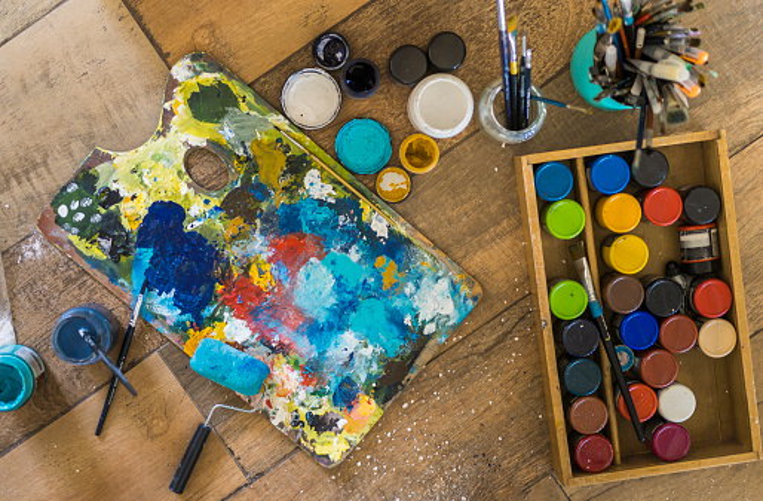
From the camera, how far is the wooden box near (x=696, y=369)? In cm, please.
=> roughly 67.4 cm
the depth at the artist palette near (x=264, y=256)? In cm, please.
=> roughly 66.5 cm
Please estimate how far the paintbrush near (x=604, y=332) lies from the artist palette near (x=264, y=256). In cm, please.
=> roughly 34.1 cm
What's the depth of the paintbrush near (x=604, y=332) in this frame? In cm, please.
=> roughly 63.7 cm
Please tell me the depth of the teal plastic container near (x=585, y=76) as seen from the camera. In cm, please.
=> roughly 62.3 cm
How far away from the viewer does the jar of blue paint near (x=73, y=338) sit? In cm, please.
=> roughly 64.8 cm
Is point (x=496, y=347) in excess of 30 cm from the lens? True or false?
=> true
